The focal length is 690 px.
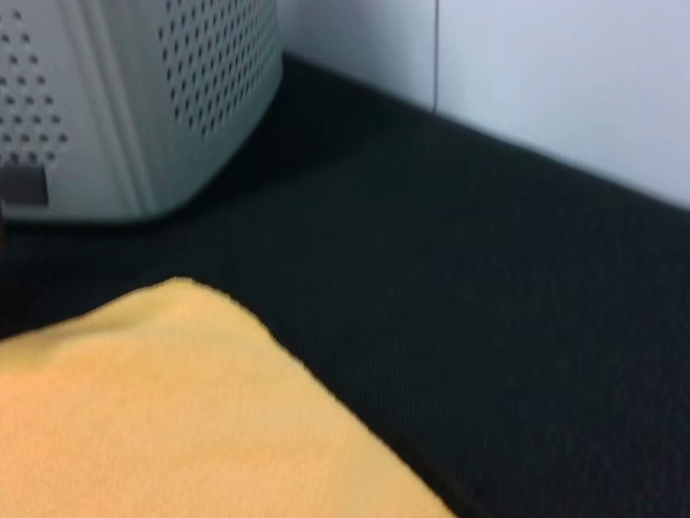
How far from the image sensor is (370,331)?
335 millimetres

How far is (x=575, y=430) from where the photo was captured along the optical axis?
0.919ft

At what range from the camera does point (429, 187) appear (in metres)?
0.442

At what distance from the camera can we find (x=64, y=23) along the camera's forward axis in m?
0.322

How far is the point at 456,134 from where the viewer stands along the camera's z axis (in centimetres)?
50.1

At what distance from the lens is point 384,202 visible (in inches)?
16.95

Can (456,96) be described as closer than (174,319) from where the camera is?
No

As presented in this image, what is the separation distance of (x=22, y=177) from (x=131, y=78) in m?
0.076

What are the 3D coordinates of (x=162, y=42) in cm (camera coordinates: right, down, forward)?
(-9.2, -10.9, 35.5)

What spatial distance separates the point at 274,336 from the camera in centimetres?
33.3

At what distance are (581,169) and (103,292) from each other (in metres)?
0.298

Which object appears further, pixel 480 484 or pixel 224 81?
pixel 224 81

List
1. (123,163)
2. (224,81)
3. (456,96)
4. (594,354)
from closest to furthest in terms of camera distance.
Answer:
(594,354) < (123,163) < (224,81) < (456,96)

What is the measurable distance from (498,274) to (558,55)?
154 mm

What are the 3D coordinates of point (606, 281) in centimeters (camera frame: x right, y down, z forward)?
(13.5, 1.2, 35.6)

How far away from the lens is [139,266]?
39.0 centimetres

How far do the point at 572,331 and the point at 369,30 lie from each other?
317 millimetres

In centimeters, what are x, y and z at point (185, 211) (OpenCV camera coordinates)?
(-9.7, -2.9, 42.6)

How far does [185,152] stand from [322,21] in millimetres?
241

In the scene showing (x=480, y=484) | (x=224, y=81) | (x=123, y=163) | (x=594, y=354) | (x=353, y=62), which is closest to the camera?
(x=480, y=484)

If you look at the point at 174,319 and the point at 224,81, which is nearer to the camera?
the point at 174,319

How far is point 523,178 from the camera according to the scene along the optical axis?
1.460 ft

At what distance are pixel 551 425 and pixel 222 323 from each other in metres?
0.155
